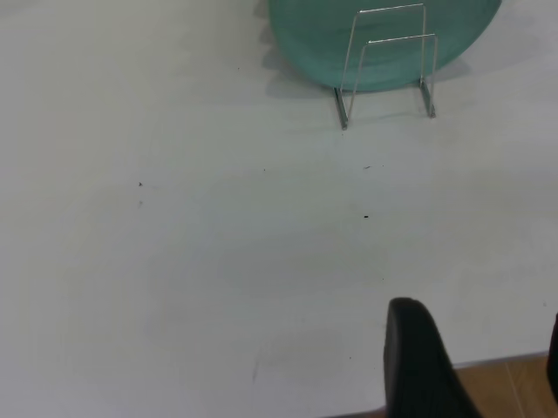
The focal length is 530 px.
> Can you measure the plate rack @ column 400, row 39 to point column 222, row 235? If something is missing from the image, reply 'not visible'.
9.2in
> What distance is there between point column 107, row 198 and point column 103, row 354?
5.7in
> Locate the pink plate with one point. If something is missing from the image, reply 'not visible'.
not visible
